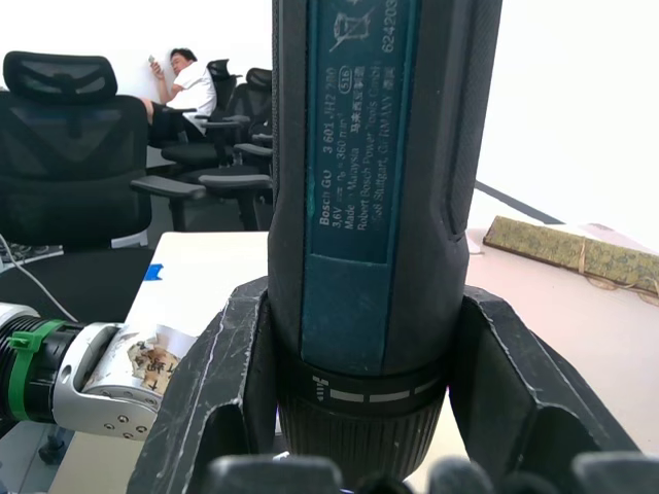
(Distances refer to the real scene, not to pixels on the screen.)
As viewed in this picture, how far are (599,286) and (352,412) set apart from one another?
577mm

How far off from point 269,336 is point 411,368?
2.6 centimetres

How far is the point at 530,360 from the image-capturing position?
0.199 ft

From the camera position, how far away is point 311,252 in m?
0.06

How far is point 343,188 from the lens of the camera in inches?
2.34

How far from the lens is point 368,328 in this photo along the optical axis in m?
0.07

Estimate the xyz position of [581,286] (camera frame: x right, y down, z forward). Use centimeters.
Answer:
(33.0, 4.9, 52.5)

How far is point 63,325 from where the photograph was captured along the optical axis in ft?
0.76

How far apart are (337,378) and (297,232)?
2.6cm

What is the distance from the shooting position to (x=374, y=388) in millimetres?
70

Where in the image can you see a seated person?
(189, 82)

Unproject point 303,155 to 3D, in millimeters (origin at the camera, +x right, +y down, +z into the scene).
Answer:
(-4, -14, 60)

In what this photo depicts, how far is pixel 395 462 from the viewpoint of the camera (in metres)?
0.08

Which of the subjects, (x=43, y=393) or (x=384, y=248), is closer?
(x=384, y=248)

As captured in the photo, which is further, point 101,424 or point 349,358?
point 101,424

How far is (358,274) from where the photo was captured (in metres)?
0.06

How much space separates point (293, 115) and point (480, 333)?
47 millimetres
